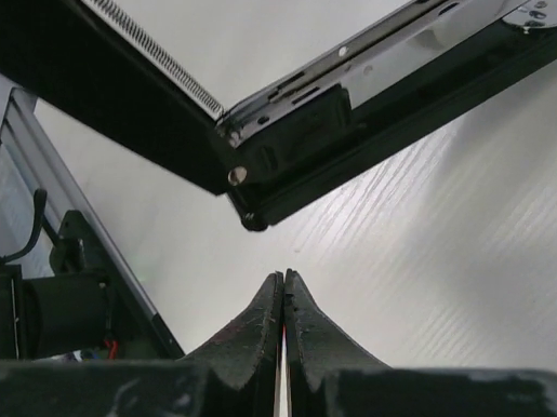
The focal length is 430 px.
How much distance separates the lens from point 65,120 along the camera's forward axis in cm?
43.3

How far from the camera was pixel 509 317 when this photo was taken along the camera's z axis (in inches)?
6.74

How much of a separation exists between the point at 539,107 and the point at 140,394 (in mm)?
186

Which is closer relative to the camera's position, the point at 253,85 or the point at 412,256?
the point at 412,256

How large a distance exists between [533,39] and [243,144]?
0.10 meters

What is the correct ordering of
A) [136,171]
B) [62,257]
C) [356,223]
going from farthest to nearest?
[62,257] > [136,171] > [356,223]

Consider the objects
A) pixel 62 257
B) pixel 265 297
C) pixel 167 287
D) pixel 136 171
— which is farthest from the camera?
pixel 62 257

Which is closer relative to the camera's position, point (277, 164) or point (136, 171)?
point (277, 164)

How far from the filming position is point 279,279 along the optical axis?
13.5 centimetres

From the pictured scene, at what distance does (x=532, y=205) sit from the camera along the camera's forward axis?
0.550 ft

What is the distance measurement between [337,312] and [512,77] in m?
0.14

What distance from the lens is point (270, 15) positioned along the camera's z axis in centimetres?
26.1

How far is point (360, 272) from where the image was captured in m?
0.22

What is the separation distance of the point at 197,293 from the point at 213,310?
2.0 centimetres

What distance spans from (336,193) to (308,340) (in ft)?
0.49

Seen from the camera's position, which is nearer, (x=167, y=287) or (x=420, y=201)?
(x=420, y=201)

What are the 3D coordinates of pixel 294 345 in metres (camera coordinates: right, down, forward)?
(0.003, 0.027, 0.083)

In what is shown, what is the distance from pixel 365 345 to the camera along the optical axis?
0.704 feet

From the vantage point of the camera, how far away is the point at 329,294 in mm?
229

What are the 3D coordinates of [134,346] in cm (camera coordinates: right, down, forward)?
(-11.4, 10.9, 33.5)

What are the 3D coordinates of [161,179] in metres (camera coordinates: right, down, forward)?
(-0.089, -0.022, 0.328)

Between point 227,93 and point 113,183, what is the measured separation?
0.15 m

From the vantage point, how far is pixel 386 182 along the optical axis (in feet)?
0.69
